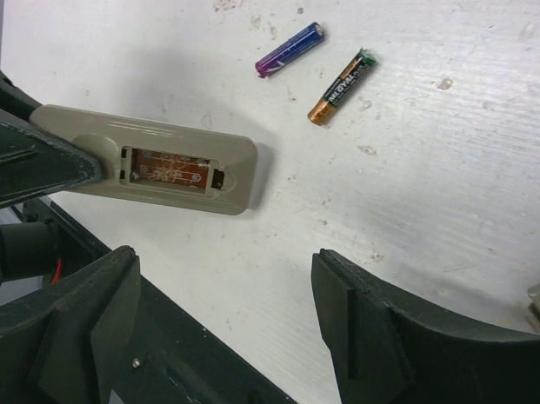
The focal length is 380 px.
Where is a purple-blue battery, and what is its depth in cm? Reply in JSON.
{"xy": [290, 49], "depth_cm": 21.2}
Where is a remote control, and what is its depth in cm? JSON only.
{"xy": [163, 169], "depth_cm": 22.2}
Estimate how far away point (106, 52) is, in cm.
36.2
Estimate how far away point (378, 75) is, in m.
0.188
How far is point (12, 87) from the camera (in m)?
0.230
